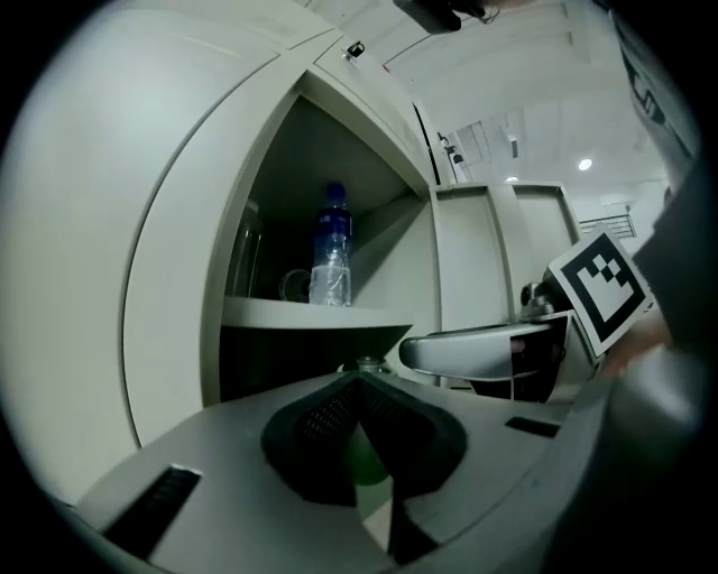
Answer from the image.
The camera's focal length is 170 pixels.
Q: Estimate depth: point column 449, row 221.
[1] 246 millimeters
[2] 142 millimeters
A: [1]
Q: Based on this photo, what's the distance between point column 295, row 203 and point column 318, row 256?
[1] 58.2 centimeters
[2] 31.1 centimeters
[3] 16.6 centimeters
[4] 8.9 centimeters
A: [3]
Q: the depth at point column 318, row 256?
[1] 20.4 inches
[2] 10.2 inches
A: [2]
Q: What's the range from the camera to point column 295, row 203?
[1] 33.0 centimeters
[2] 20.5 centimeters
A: [1]
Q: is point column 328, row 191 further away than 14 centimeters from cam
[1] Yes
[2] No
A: [1]
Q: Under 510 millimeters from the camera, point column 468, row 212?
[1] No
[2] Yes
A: [2]
